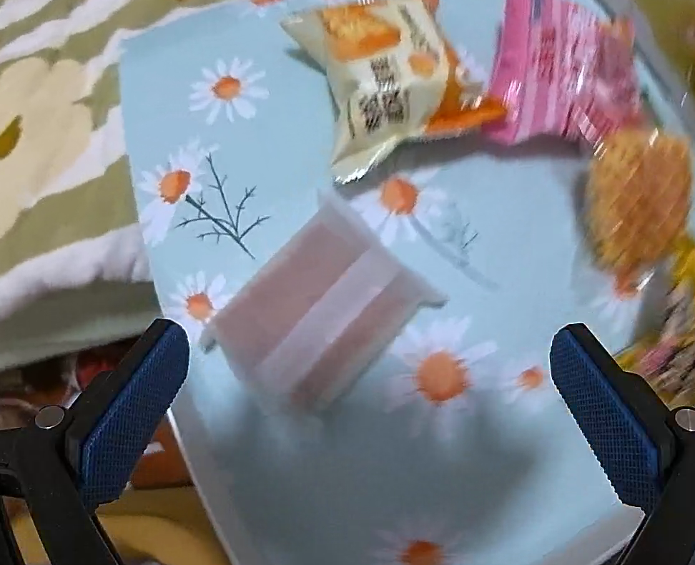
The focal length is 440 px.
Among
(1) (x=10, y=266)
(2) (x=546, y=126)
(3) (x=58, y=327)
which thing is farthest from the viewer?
(3) (x=58, y=327)

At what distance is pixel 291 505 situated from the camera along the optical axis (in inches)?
8.44

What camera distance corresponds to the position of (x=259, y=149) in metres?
0.259

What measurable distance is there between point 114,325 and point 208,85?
470 millimetres

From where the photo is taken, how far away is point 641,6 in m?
0.248

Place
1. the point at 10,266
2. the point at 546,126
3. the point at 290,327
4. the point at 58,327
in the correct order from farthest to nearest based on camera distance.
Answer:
the point at 58,327, the point at 10,266, the point at 546,126, the point at 290,327

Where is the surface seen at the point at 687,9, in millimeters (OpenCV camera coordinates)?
(252, -187, 203)

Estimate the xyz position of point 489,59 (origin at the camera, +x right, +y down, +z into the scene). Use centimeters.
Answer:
(10.4, -16.0, 27.9)

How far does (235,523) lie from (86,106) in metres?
0.509

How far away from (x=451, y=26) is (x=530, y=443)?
0.967 feet

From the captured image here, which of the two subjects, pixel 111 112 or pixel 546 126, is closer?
pixel 546 126

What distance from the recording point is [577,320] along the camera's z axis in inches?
9.42

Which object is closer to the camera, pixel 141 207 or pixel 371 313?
pixel 371 313

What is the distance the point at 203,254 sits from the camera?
9.59 inches

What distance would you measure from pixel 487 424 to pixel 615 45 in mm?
238

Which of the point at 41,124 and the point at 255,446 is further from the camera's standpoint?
the point at 41,124

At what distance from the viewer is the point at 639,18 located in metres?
0.257

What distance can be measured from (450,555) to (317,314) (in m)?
0.155

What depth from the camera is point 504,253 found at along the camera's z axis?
24.8 centimetres

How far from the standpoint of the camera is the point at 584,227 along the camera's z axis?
25.2 cm

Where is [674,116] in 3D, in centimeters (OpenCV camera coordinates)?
(27.2, -12.5, 27.2)

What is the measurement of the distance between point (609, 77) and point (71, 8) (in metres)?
0.750

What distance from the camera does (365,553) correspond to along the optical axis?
0.208 m
